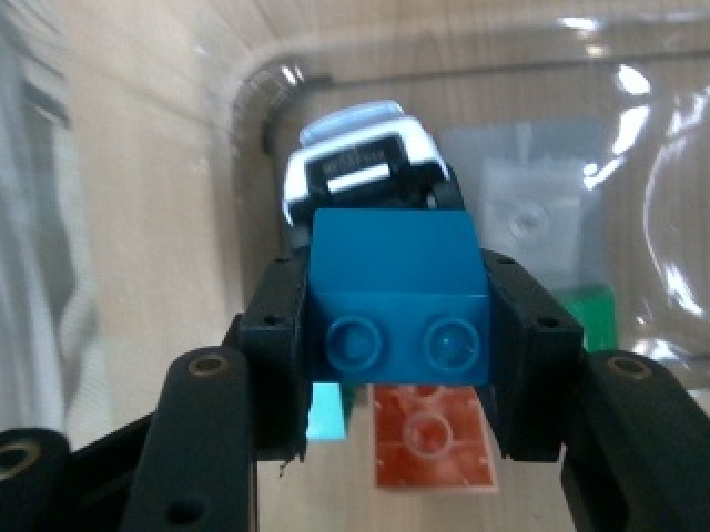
A string stretched from the spot at pixel <254, 127> to the spot at pixel <513, 207> would measure 9.1 cm.
The studded blue brick @ <398, 300> appears at a camera distance of 8.5 cm.
From the camera's viewpoint, the closer of the spot at pixel <398, 85> and the spot at pixel <413, 355> is the spot at pixel <413, 355>.
Relative to the camera, the spot at pixel <129, 109> sits at a depth of 16.4 cm.
The spot at pixel <254, 127> appears at a camera distance of 16.3 cm.
The spot at pixel <513, 207> has a depth from the camera of 16.0 cm.
Relative to the camera, the spot at pixel <391, 91> sits at a depth of 15.9 cm.
The depth of the spot at pixel <615, 23> is 15.2 cm.
